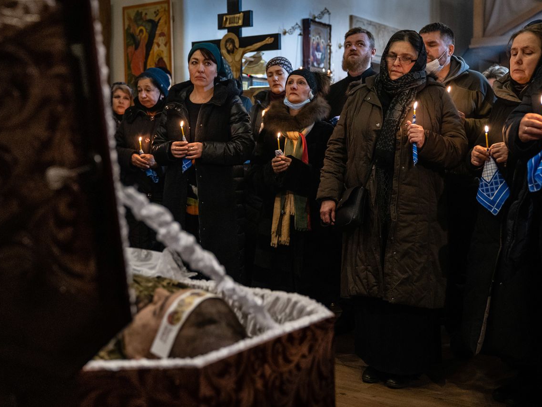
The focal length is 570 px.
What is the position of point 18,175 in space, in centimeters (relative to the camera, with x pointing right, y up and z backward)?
(-31, 3, -70)

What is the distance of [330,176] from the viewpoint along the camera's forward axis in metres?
2.93

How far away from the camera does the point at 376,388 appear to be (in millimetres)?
2804

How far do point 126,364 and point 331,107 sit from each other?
10.9ft

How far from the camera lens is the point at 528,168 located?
2.21 metres

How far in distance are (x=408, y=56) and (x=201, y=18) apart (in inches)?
198

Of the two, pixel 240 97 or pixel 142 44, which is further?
pixel 142 44

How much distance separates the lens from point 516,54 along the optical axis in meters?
2.61

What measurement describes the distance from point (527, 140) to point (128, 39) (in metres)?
6.41

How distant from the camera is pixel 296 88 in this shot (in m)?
3.61

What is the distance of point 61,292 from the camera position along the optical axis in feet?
2.38

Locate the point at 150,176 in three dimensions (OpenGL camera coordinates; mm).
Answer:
(-810, 181, -3876)

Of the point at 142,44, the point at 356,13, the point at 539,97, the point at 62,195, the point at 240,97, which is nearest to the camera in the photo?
the point at 62,195

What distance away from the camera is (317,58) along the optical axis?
27.7 feet

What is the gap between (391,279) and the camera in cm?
269

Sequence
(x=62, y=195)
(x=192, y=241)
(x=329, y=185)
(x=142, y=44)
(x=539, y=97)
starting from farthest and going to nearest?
(x=142, y=44), (x=329, y=185), (x=539, y=97), (x=192, y=241), (x=62, y=195)

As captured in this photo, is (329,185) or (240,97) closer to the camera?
(329,185)

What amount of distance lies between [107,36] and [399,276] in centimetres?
631

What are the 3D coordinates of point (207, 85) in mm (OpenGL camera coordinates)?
(-400, 748, -3638)

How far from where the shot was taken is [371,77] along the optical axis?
2919 mm

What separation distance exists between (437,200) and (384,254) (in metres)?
0.36

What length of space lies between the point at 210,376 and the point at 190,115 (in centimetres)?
297

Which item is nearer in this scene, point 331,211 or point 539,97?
point 539,97
